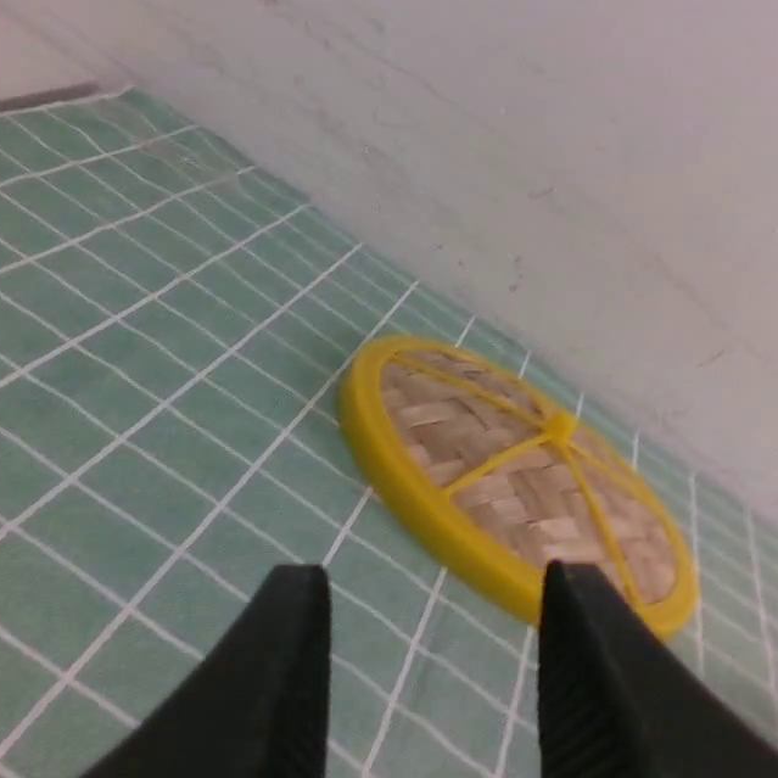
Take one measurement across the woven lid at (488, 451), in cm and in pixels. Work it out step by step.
Real size ≈ 19.7 cm
Edge pixels: (375, 373), (678, 581)
Size in the image = √((678 - 375)² + (581 - 373)²) = 368 px
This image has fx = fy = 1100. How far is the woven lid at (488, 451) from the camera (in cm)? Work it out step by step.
Depth = focal length · real size / size in the image = 1100 · 19.7 / 368 = 58.9 cm
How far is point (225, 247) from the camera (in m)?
0.660
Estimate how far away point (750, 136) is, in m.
0.735
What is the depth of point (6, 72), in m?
0.714
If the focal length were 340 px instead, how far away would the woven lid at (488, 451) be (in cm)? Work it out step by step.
Depth = focal length · real size / size in the image = 340 · 19.7 / 368 = 18.2 cm
